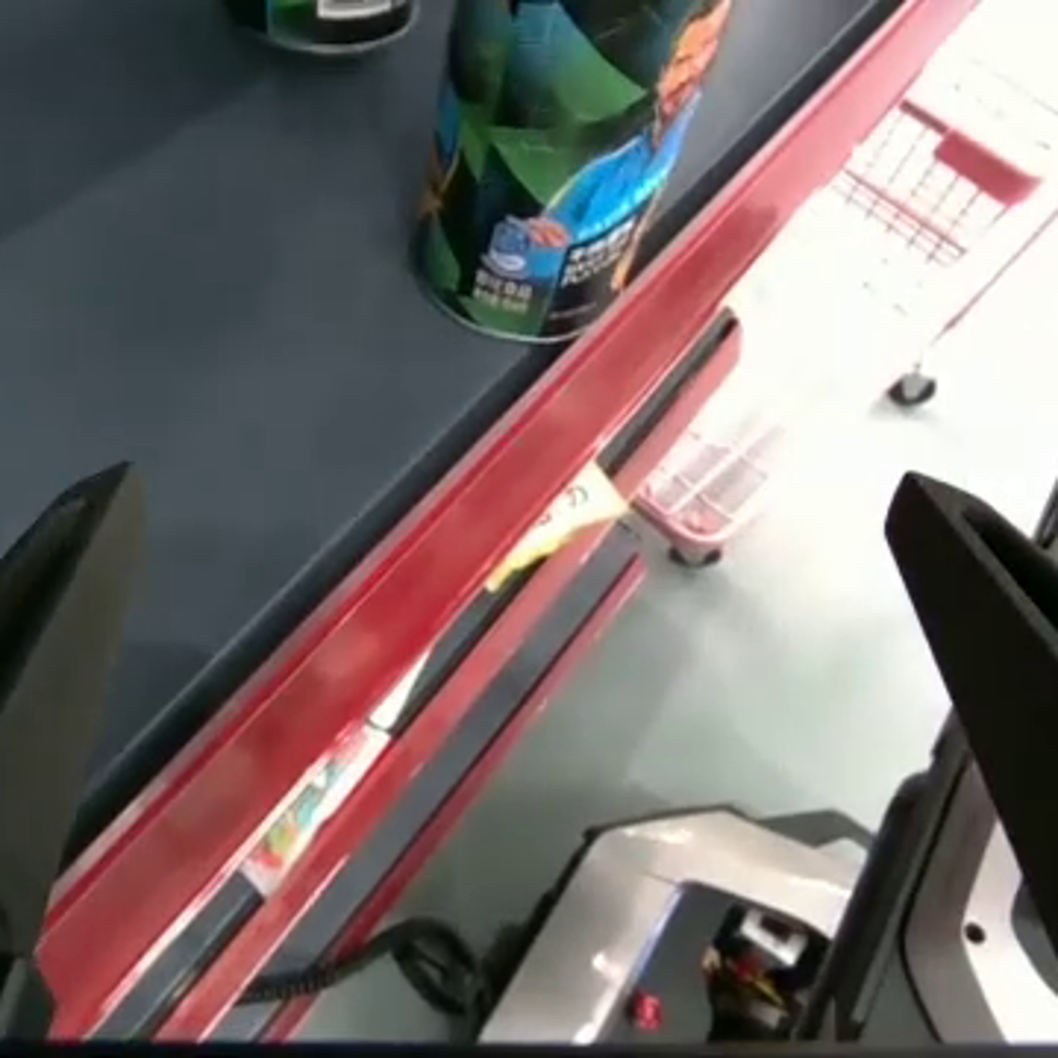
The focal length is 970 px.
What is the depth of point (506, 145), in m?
0.23
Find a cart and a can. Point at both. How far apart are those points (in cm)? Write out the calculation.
Cart: pixel (991, 145), depth: about 70.2 cm
Can: pixel (574, 72), depth: about 21.2 cm
Gap across the image: about 42.0 cm
Depth gap = 70.2 - 21.2 = 49.0 cm
Straight-line distance = sqrt(gap across the image^2 + depth gap^2) = sqrt(42.0^2 + 49.0^2) = 64.5 cm
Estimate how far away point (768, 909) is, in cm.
97.8
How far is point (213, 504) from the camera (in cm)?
24.6
